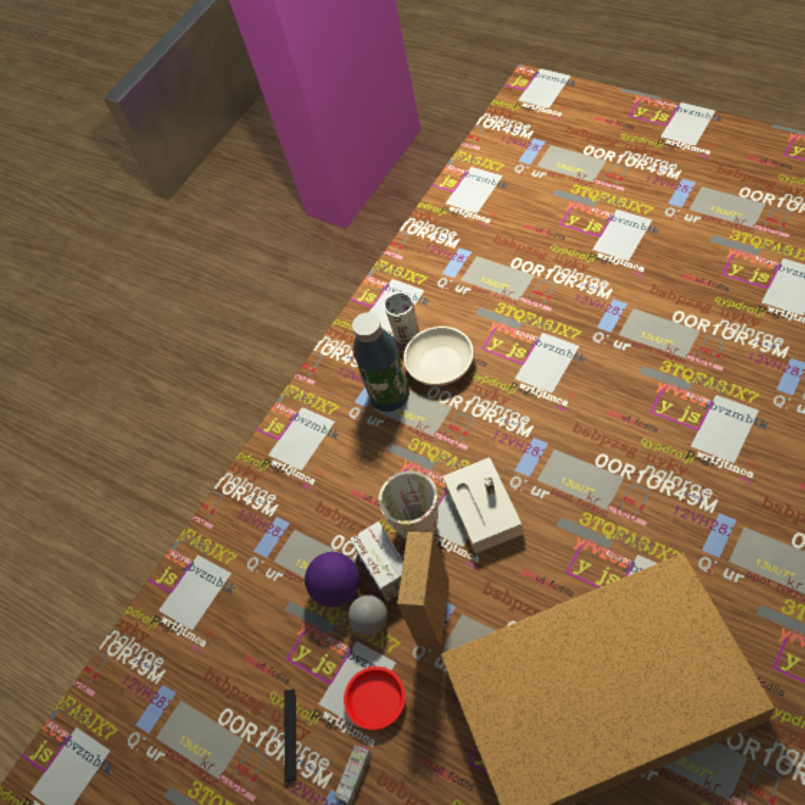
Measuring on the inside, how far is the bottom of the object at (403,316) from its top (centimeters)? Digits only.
5
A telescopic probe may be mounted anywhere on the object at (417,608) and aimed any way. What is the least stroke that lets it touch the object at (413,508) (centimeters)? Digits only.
3
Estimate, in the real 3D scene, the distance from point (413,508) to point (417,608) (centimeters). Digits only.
18
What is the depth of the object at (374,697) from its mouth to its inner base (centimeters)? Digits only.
1
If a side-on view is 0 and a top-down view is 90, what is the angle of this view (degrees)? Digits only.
56
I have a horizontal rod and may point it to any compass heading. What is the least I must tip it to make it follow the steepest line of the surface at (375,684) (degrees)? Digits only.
1
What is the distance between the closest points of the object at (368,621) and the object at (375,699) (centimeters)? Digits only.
3
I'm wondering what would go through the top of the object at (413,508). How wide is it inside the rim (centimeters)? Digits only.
5
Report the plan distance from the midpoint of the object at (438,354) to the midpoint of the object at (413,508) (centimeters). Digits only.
21
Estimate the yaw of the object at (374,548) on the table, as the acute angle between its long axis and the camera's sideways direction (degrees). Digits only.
60
